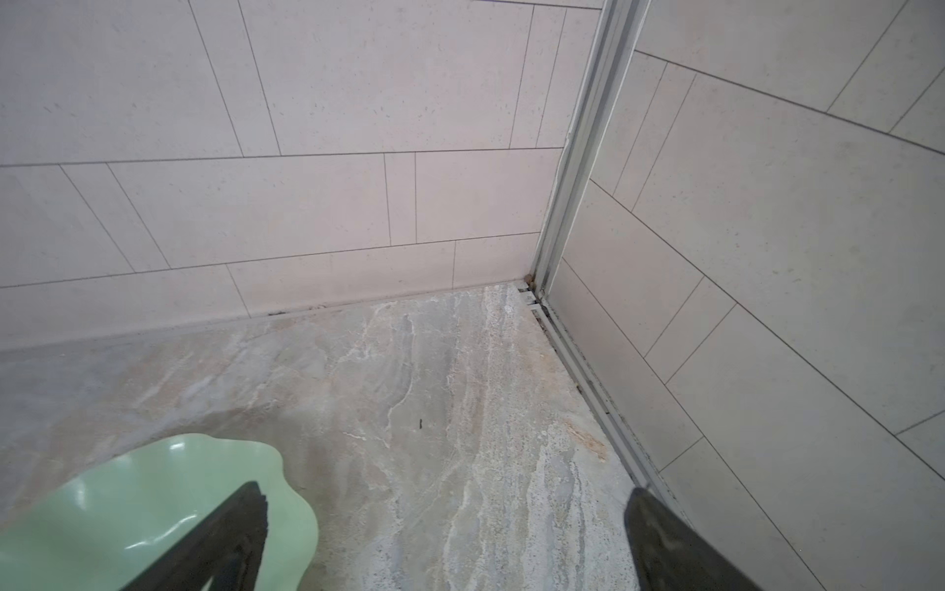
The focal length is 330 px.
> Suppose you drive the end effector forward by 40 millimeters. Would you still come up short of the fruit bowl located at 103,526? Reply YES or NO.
YES.
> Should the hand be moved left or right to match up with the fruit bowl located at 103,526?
To line up with the fruit bowl located at 103,526, the gripper must shift left.
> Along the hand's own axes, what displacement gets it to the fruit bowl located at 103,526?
The fingertips will meet the fruit bowl located at 103,526 after a gripper-frame move of 272 millimeters left, 165 millimeters down and 98 millimeters forward.
